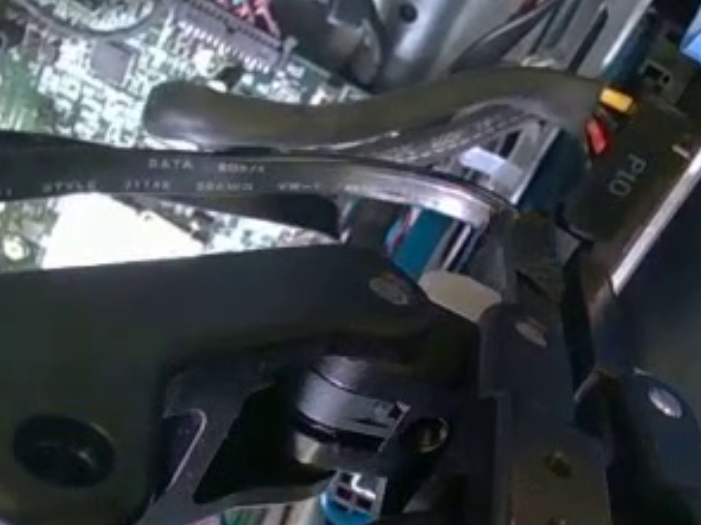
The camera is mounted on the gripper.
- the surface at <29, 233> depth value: 33.6 cm
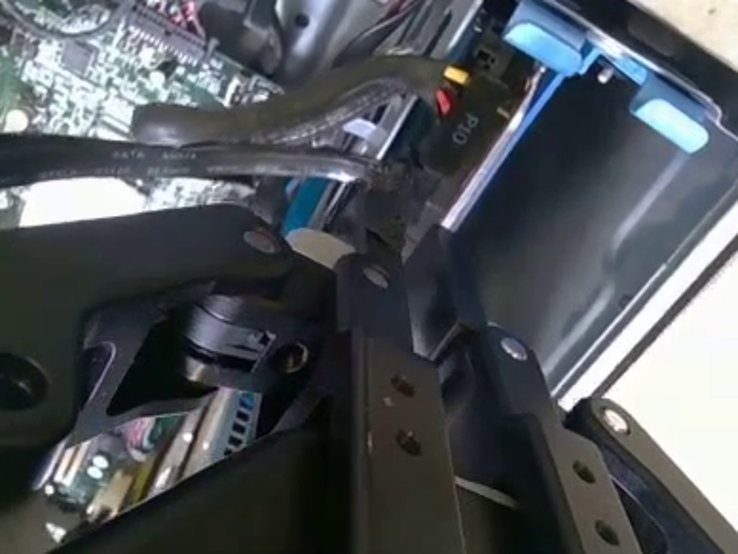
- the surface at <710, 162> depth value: 17.7 cm
